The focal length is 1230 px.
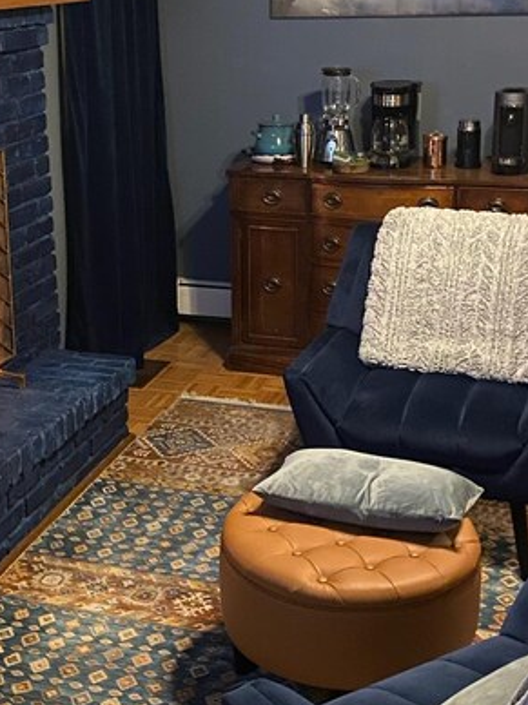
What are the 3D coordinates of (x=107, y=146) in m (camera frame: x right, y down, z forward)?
(-0.64, -0.84, 4.97)

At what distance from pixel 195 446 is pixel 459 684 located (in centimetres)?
226

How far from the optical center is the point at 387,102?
202 inches

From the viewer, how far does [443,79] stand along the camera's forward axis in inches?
209

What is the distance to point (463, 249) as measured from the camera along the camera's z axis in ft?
12.9

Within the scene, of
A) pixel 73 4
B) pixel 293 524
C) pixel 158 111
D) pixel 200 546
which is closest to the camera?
pixel 293 524

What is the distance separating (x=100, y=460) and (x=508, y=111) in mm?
2132

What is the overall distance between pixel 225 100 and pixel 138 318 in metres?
1.11

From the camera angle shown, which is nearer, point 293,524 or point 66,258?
point 293,524

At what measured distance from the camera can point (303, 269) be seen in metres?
5.11

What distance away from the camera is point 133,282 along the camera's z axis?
528cm

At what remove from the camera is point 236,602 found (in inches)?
113

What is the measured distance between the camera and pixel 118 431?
4462 mm

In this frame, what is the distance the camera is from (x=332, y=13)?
536cm

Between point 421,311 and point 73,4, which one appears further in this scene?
point 73,4

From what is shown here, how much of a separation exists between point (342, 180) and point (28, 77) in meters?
1.34

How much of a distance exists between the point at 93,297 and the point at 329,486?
7.37ft

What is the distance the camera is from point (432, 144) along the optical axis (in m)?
5.07

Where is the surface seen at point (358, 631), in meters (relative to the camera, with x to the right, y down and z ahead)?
(0.20, 0.59, 2.72)

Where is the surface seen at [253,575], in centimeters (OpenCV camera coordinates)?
(-3, 50, 281)

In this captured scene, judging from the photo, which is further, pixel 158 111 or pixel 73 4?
pixel 158 111

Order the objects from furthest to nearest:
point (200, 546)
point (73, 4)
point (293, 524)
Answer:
point (73, 4), point (200, 546), point (293, 524)

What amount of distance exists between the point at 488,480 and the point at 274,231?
1917 millimetres
